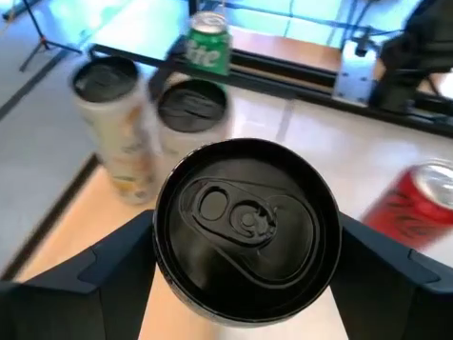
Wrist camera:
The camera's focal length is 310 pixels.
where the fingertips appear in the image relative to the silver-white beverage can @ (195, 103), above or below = Below.
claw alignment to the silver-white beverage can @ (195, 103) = 1.2cm to the left and 2.6cm up.
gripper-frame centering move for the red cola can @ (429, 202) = 19.2cm to the right and 6.0cm down.
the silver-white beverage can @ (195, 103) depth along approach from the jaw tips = 12.4cm.
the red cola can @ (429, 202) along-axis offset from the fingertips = 14.5cm.
